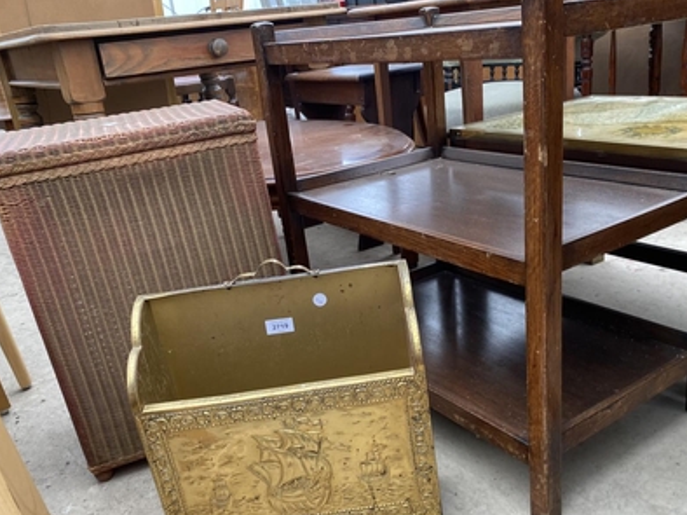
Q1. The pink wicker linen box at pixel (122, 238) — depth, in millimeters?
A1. Maybe 1496 mm.

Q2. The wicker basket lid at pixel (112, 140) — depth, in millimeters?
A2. Maybe 1448 mm.

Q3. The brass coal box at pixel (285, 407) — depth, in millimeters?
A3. Maybe 1278 mm.

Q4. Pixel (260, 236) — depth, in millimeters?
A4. Maybe 1608 mm.

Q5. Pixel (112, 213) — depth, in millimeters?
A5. Maybe 1480 mm.

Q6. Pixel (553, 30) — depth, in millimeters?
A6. Maybe 1157 mm.

